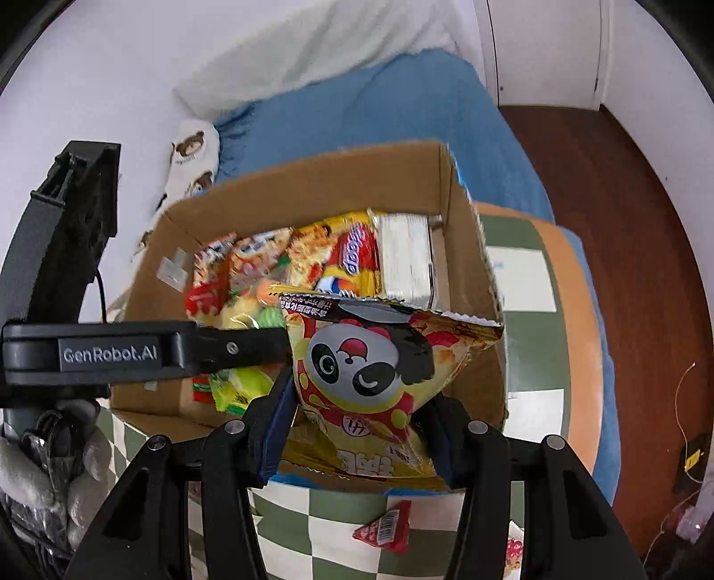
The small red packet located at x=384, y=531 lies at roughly 188 mm from the camera.
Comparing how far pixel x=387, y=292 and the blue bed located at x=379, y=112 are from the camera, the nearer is pixel x=387, y=292.
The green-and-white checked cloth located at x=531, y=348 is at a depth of 205 mm.
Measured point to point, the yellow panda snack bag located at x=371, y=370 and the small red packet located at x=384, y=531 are 219 mm apart.
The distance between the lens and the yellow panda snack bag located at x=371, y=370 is 85 mm.
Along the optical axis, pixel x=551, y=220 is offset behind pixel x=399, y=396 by 442 mm.
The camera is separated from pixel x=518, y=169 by 565 mm.
